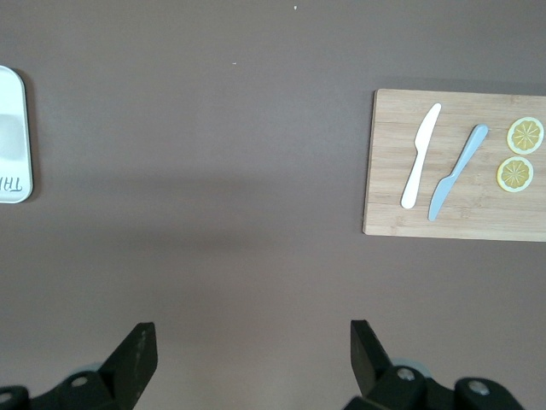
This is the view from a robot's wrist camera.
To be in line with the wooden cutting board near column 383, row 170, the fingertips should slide 193 millimeters right.
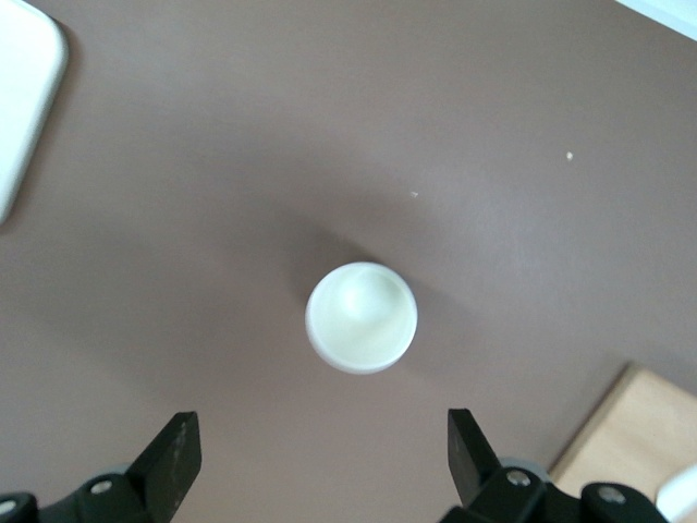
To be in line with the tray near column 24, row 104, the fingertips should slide 294 millimeters left.
